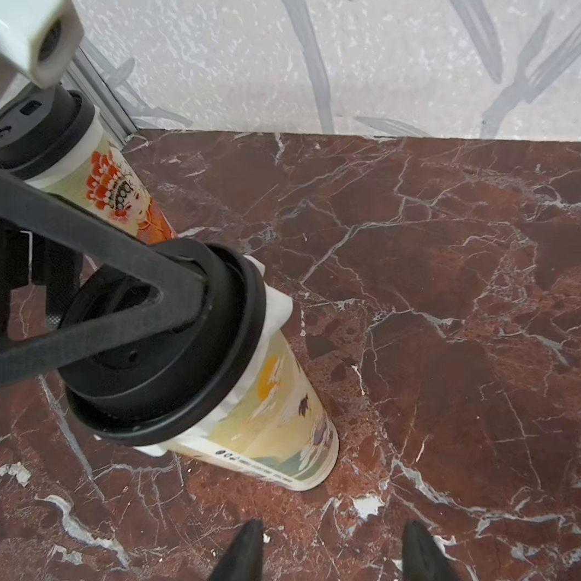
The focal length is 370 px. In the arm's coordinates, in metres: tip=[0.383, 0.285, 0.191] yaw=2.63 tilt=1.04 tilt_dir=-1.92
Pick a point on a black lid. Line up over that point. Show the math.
Black lid: at (37, 126)
Spot straight below the gripper: (404, 559)
Offset right in the image ≈ -0.220 m
Offset up in the image ≈ 0.247 m
Image right, in the arm's axes = (cos(yaw), sin(yaw)) = (cos(2.63), sin(2.63)) = (-0.872, 0.490)
Image up, in the arm's axes = (-sin(yaw), cos(yaw)) = (-0.490, -0.872)
Move = offset right × image right + offset up × image up = -0.220 × (-0.872, 0.490) + 0.247 × (-0.490, -0.872) = (0.071, -0.323) m
Target = tip + move = (0.383, 0.285) + (0.071, -0.323) = (0.454, -0.038) m
Distance to move = √(0.071² + (-0.323)²) = 0.331 m
Lined up before the move (within 0.02 m)? 0.331 ≥ 0.02, so no
